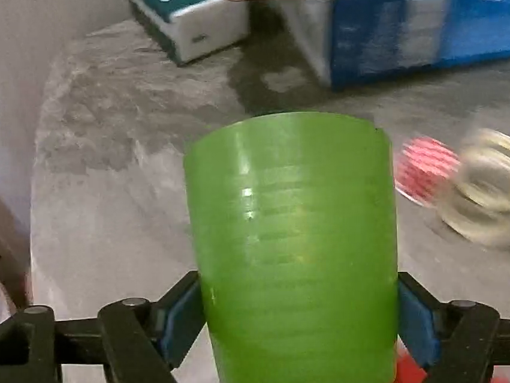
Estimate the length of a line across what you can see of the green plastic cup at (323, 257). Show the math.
Physical size ≈ 5.6 cm
Edge pixels: (199, 267), (396, 252)
Size in pixels = √((396 - 199)² + (267 - 252)²) = 198 px
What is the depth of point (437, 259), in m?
0.307
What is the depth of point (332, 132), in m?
0.116
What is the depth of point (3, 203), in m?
0.644
